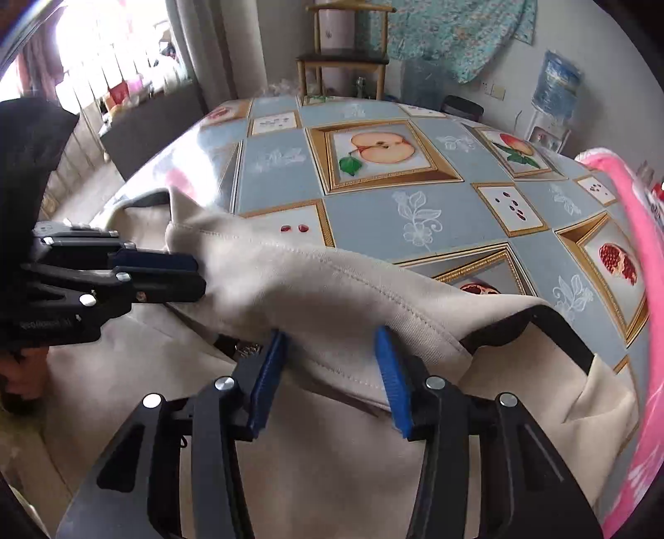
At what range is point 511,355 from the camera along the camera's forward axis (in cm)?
11.0

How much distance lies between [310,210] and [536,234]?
207 millimetres

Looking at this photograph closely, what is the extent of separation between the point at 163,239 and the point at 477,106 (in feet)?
5.297

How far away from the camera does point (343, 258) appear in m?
0.125

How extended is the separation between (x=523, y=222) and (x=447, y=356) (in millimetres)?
172

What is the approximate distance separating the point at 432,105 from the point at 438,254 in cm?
155.4

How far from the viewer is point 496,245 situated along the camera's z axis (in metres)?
0.170

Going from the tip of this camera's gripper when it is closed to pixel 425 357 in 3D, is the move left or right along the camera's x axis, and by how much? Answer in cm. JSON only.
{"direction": "right", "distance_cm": 4.3}

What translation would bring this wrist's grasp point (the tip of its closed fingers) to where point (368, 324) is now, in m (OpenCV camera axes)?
(0.017, -0.014, -0.017)

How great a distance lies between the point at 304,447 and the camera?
9.6cm

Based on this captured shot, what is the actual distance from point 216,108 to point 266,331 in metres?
0.448

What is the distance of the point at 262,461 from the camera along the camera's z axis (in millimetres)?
92

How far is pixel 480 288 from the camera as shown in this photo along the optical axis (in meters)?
0.152

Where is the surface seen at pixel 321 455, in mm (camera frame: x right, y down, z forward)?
(-3, 81, 94)

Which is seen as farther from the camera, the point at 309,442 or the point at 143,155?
the point at 143,155

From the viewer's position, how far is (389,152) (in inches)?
9.34

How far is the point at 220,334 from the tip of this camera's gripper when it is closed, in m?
0.061

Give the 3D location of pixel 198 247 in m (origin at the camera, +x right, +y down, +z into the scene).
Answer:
(-0.081, -0.017, 0.143)

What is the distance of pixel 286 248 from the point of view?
131mm

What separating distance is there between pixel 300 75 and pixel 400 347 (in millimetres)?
1253

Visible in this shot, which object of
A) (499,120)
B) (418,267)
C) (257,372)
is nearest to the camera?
(257,372)

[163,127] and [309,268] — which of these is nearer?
[309,268]

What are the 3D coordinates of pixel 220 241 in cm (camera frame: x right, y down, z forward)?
(-6.4, -2.0, 14.0)

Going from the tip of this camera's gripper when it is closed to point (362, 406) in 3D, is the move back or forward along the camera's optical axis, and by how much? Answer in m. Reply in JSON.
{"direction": "back", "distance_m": 0.024}

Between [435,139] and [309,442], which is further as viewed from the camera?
[435,139]

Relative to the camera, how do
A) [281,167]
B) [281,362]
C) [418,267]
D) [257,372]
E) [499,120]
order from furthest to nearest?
1. [499,120]
2. [281,167]
3. [418,267]
4. [281,362]
5. [257,372]

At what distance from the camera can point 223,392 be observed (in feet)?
0.226
